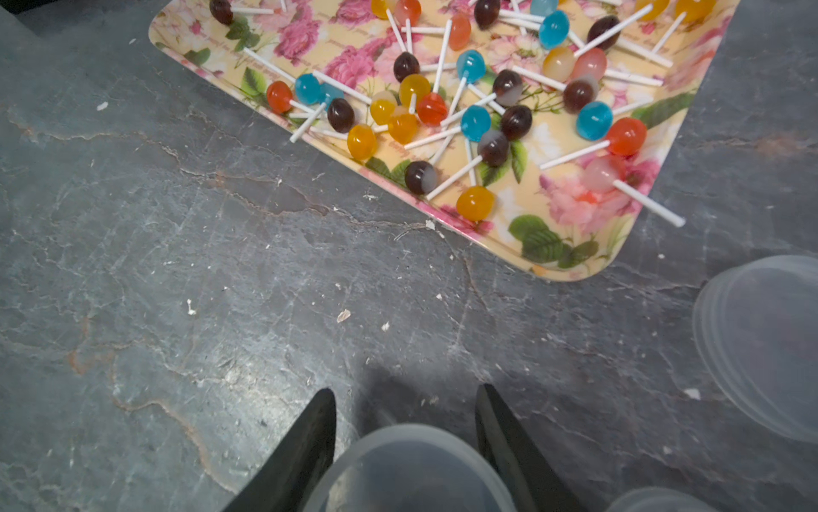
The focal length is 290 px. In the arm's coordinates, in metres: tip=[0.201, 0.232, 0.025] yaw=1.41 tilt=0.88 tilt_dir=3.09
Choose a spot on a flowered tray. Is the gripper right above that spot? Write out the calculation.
Flowered tray: pixel (328, 36)
Spot straight below the gripper: (409, 407)
Error right in the image ≈ -0.050 m
Error up in the image ≈ 0.196 m
Image right, in the arm's axes = (cos(yaw), sin(yaw)) = (cos(1.41), sin(1.41)) = (0.160, 0.987)
Image up, in the arm's axes = (-sin(yaw), cos(yaw)) = (-0.987, 0.160)
Move = error right × image right + error up × image up = -0.050 × (0.160, 0.987) + 0.196 × (-0.987, 0.160) = (-0.201, -0.018) m
Target = tip + move = (0.201, 0.232) + (-0.201, -0.018) = (0.000, 0.214) m
Distance to move = √((-0.201)² + (-0.018)²) = 0.202 m
Lined up (within 0.02 m)? 0.202 ≥ 0.02, so no
